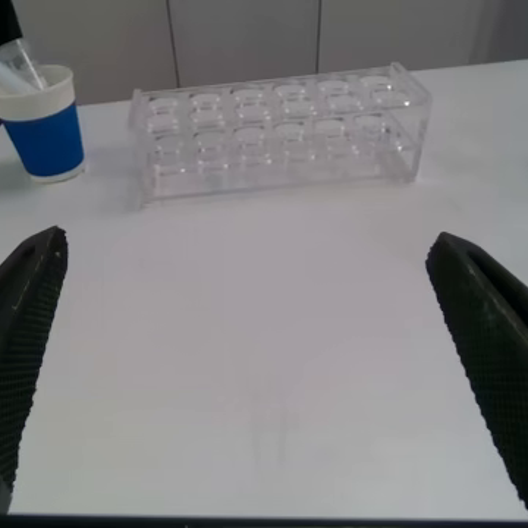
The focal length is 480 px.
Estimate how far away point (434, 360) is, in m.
0.27
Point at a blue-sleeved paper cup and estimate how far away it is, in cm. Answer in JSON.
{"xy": [37, 115], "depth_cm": 41.5}
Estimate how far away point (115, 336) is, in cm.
30.6
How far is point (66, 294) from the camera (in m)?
0.34
